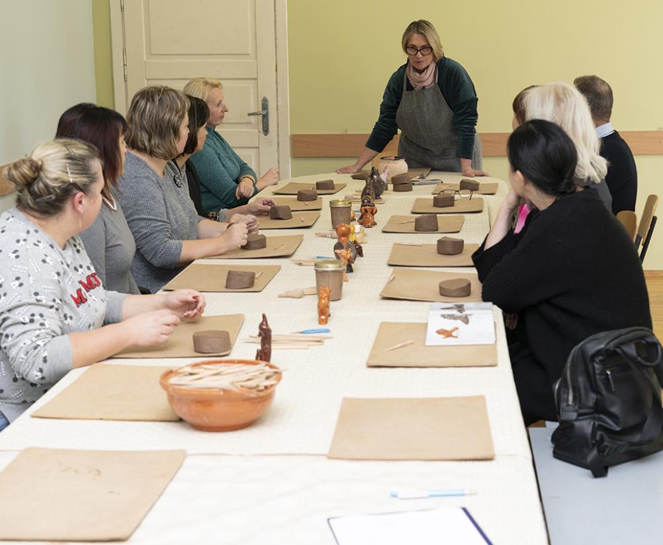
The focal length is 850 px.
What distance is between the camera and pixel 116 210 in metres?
2.73

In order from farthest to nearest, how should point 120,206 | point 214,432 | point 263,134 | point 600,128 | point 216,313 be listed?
point 263,134
point 600,128
point 120,206
point 216,313
point 214,432

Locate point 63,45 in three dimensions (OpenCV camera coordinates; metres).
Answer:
(-1.72, -1.46, 5.48)

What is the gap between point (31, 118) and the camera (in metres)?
4.91

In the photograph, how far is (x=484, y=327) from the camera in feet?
6.70

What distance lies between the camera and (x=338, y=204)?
125 inches

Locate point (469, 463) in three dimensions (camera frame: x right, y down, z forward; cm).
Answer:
(22, 30, 136)

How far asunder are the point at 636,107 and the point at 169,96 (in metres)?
3.95

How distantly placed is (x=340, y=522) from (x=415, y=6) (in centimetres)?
526

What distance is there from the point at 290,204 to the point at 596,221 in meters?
1.96

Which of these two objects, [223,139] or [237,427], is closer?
[237,427]

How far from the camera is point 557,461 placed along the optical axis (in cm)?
200

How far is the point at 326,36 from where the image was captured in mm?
6047

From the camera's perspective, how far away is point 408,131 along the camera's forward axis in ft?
16.8

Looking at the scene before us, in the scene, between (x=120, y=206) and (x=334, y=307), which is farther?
(x=120, y=206)

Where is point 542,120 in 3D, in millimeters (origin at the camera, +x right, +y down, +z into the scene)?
(600, -434, 2422)

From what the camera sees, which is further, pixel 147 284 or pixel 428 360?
pixel 147 284

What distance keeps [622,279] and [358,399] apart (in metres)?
1.00

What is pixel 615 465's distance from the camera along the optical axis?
1938mm

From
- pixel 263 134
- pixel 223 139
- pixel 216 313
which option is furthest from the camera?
pixel 263 134

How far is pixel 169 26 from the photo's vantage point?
5930 millimetres

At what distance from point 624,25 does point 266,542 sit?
555cm

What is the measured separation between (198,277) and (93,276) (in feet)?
1.72
